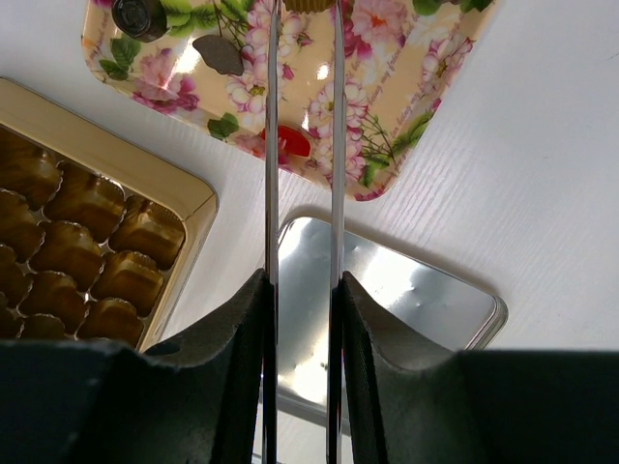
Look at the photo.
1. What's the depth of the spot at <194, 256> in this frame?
~11 in
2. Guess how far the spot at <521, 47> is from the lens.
~9 in
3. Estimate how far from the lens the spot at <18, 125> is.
~8 in
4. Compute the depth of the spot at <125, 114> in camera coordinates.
~10 in
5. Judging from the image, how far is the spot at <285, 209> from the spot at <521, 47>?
~7 in
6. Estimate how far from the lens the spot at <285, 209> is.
~11 in
